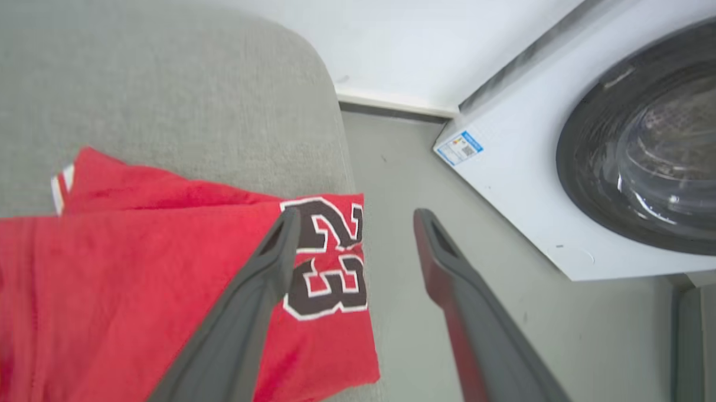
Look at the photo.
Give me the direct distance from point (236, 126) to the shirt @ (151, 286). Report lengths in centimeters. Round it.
14
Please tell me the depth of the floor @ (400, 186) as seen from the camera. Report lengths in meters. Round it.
0.76
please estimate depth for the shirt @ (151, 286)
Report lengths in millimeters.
144
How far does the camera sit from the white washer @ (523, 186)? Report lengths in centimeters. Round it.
80
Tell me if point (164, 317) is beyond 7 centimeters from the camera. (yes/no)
yes
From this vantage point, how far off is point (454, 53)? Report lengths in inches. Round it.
25
